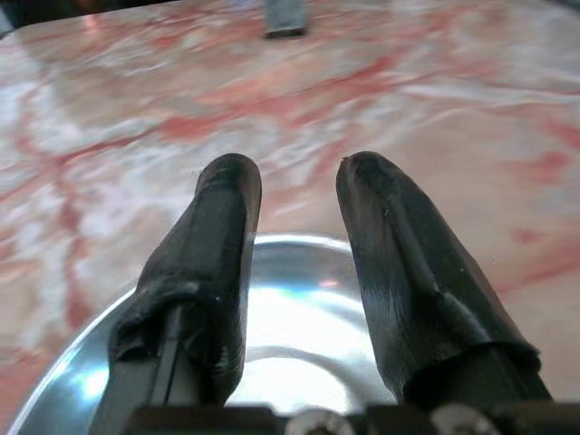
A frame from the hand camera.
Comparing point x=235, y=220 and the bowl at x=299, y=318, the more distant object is the bowl at x=299, y=318.
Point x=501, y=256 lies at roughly 8 in from the camera.
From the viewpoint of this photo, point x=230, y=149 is 12 in away.
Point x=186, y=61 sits 19 in from the camera.
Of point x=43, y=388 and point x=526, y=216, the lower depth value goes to point x=43, y=388.
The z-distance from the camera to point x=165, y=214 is 10 in.
